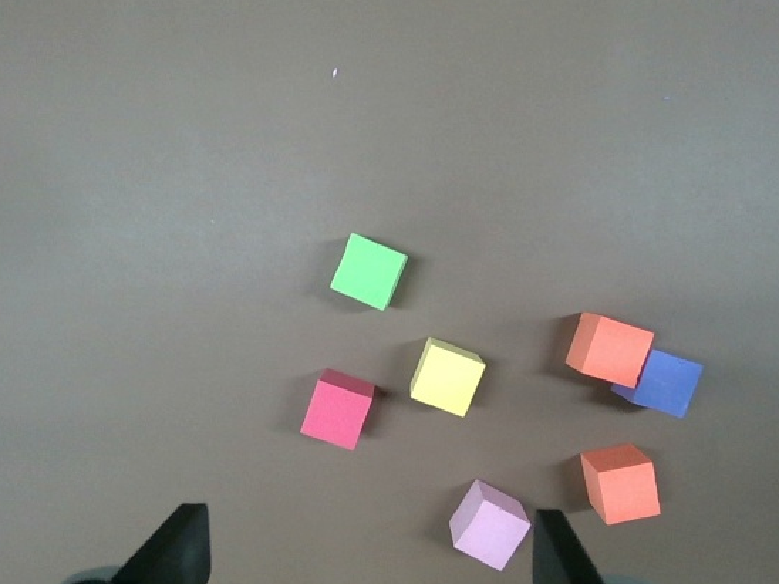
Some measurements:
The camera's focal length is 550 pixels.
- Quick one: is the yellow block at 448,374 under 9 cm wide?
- Yes
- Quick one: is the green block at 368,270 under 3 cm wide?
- No
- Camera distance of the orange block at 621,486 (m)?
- 0.587 m
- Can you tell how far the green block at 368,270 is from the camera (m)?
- 0.555 m
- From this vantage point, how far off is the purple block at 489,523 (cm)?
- 58.5 cm
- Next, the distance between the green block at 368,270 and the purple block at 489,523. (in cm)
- 29.6 cm
